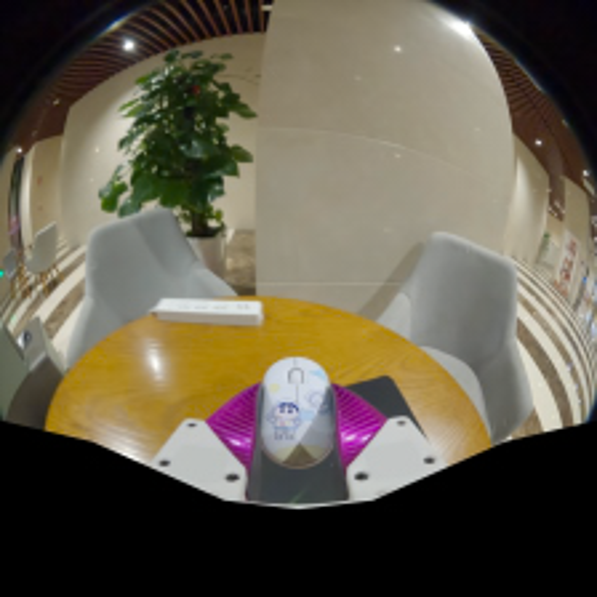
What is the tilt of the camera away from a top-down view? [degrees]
56°
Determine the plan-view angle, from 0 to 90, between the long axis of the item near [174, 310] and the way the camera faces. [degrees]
86°
